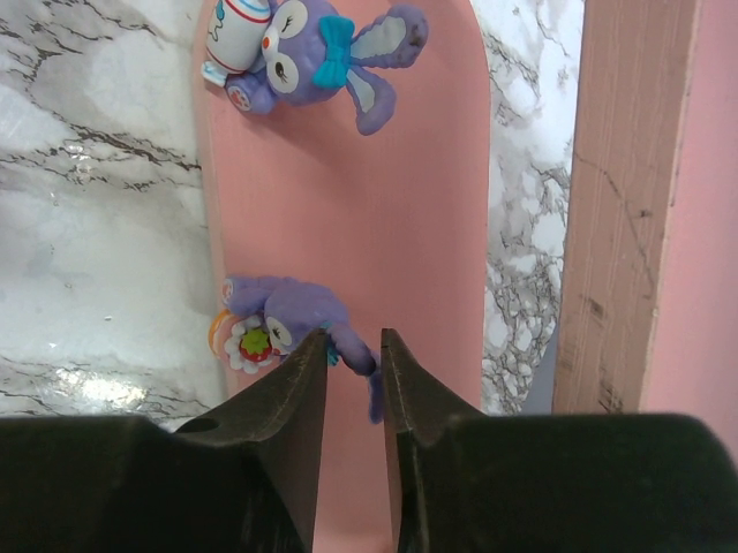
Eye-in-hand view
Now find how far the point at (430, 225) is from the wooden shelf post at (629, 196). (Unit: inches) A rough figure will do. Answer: 8 in.
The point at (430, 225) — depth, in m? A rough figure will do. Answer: 0.27 m.
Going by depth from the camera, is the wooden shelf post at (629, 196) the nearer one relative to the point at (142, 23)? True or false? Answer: True.
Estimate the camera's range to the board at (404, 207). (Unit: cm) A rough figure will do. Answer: 25 cm.
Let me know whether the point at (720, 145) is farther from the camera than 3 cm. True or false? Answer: True.
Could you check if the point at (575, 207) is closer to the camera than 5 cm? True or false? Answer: False.
